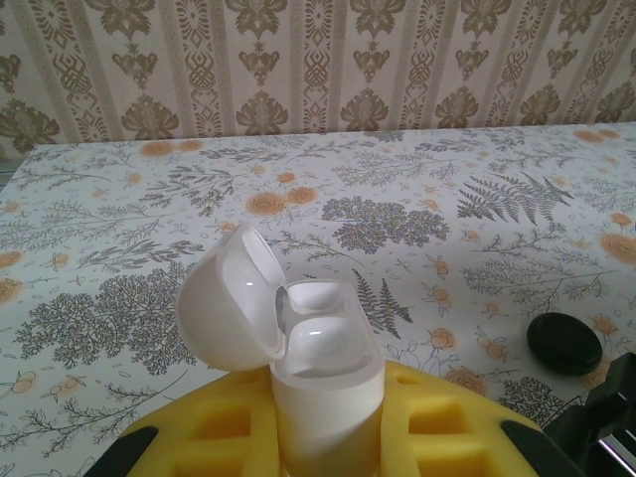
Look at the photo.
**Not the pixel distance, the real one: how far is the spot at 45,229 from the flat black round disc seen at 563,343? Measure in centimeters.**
45.6 cm

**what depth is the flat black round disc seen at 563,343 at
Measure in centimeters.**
27.6 cm

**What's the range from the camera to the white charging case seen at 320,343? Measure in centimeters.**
8.2 cm

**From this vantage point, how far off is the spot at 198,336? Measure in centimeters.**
6.9 cm

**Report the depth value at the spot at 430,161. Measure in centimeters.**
49.8 cm

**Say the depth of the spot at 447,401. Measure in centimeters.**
7.1 cm

